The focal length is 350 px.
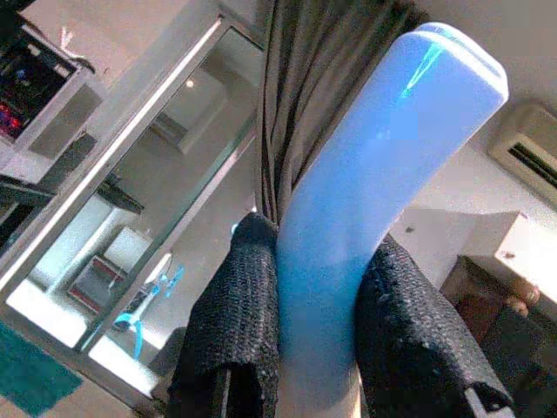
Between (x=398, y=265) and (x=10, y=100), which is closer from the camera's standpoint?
(x=398, y=265)

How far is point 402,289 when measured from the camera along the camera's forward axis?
2.49 inches

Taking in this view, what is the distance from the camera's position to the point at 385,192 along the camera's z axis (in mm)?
69

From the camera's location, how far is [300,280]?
0.072 metres

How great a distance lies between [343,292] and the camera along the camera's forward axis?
0.071 metres

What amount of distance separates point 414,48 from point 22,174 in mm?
1258

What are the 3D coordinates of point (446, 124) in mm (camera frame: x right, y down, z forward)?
(33, -16, 69)

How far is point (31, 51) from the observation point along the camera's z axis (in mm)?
993

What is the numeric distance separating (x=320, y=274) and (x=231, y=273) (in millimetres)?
18

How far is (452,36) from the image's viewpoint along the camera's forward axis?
70 mm

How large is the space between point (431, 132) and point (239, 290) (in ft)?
0.155

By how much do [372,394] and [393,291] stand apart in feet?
0.063

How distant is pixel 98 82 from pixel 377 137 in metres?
1.251

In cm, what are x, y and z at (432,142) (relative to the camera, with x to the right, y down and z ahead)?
(3.0, -1.3, 6.9)

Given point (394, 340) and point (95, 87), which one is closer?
point (394, 340)

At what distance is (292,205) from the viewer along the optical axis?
0.078m

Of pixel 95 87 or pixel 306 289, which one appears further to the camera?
pixel 95 87

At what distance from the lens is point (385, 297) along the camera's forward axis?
0.207ft

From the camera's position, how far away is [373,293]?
6.6 cm

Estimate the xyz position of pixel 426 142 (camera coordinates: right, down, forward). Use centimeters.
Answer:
(2.9, -1.2, 6.9)
